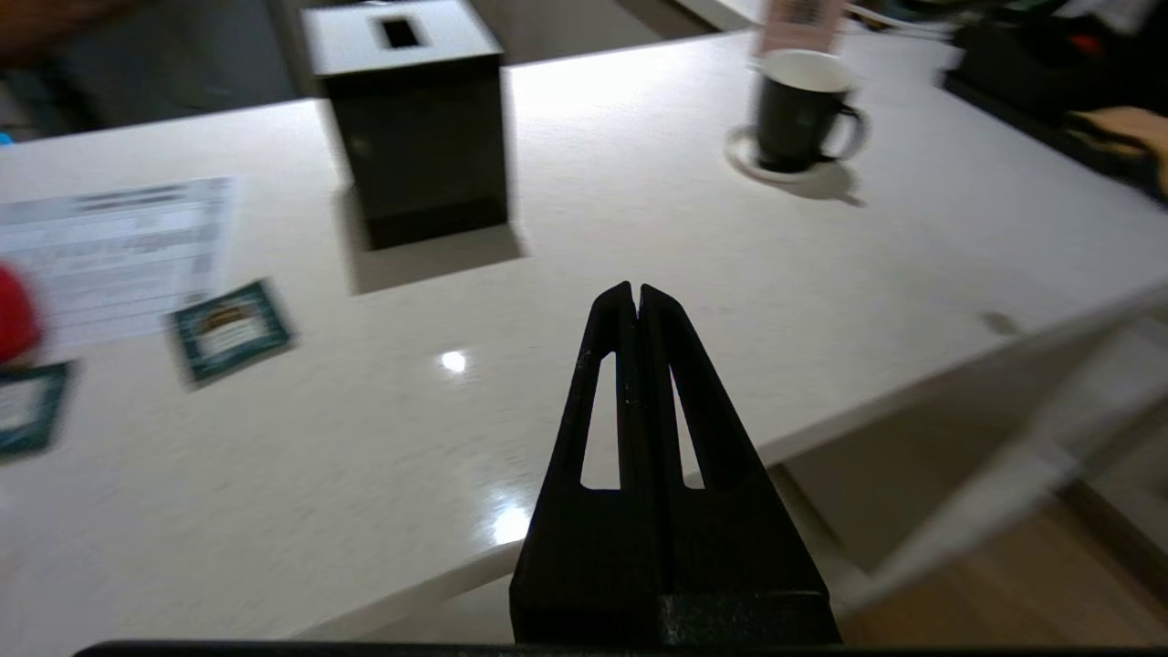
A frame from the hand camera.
Query: The black cup: how wide?
Result: 93 millimetres
Query: What depth would a depth sensor at the camera report for the black cup?
Result: 579 millimetres
